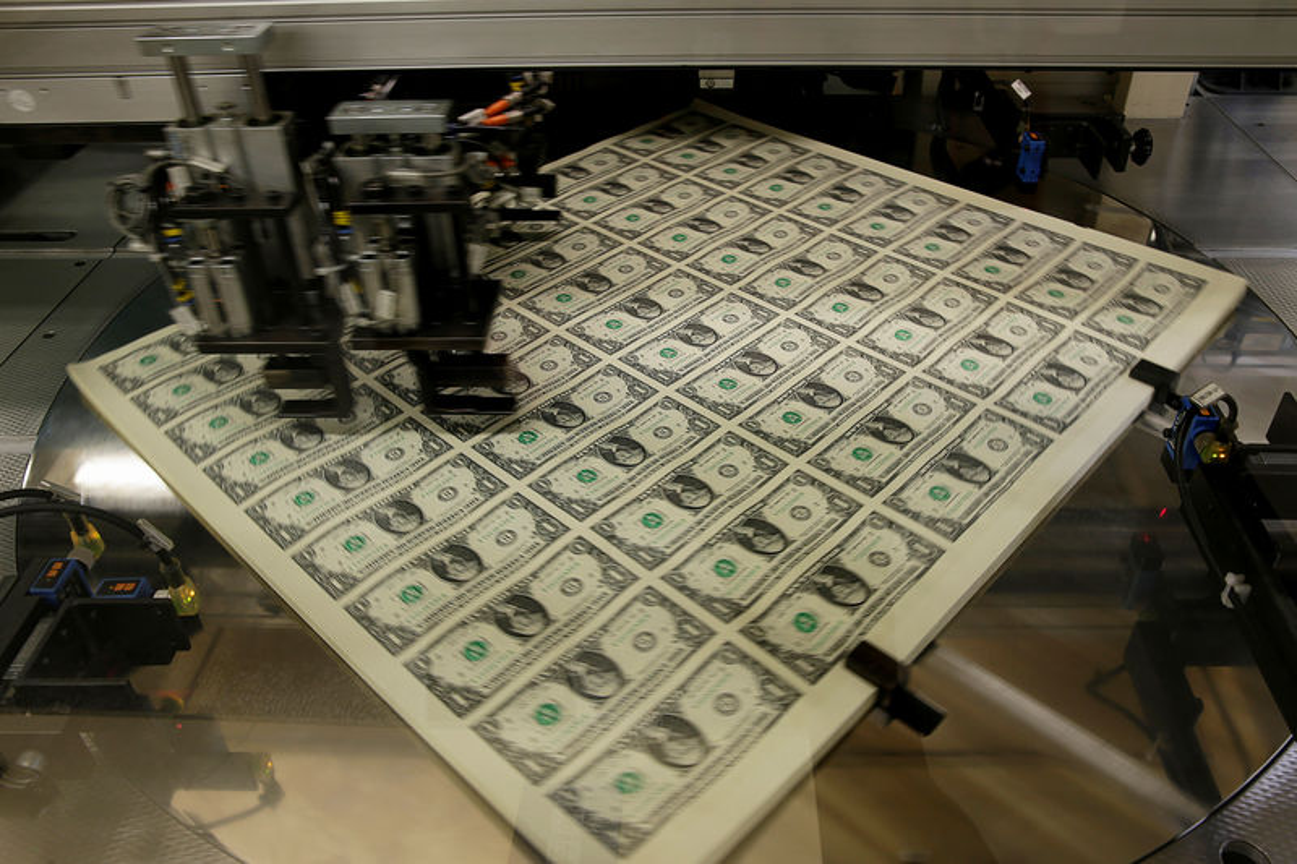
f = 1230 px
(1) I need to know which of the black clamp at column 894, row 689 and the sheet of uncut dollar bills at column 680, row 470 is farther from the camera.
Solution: The sheet of uncut dollar bills
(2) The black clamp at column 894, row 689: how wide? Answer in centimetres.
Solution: 3.2 centimetres
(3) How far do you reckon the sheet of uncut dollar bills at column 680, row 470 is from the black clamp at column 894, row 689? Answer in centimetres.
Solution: 28.6 centimetres
